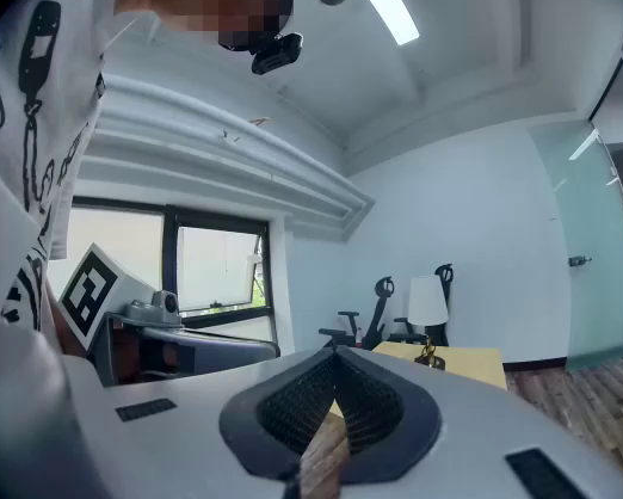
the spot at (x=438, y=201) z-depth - 150.1 centimeters
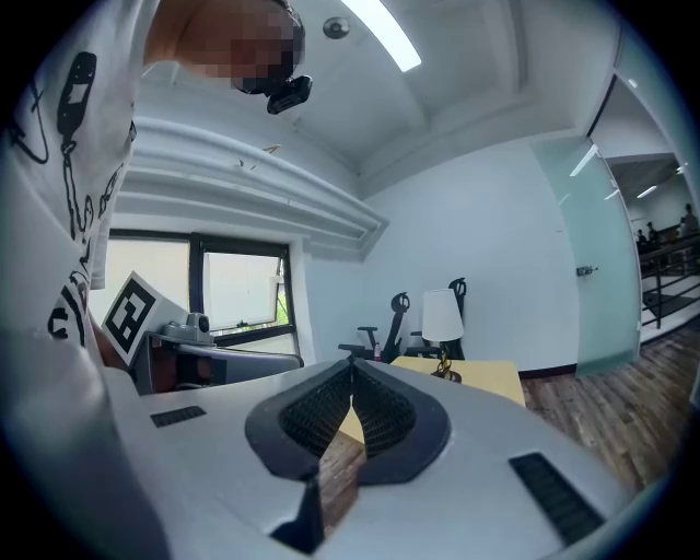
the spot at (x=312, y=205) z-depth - 141.7 centimeters
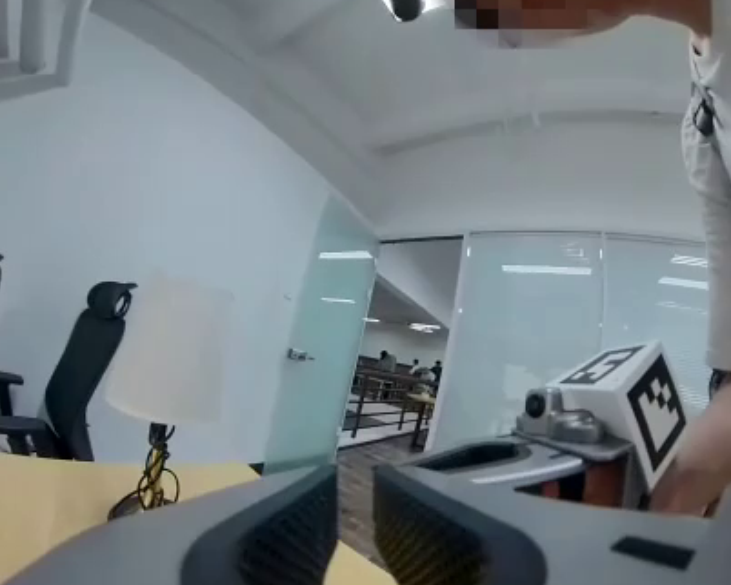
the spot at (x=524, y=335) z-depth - 180.7 centimeters
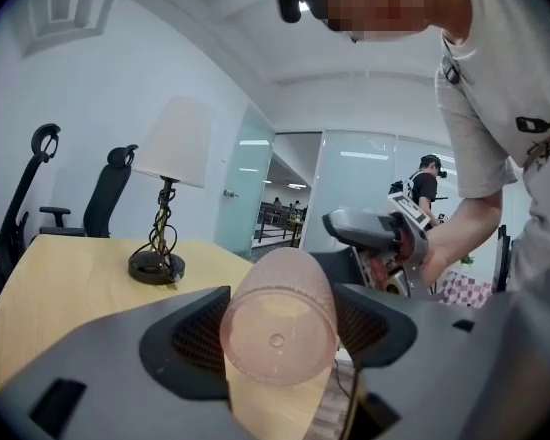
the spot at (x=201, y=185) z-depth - 28.3 centimeters
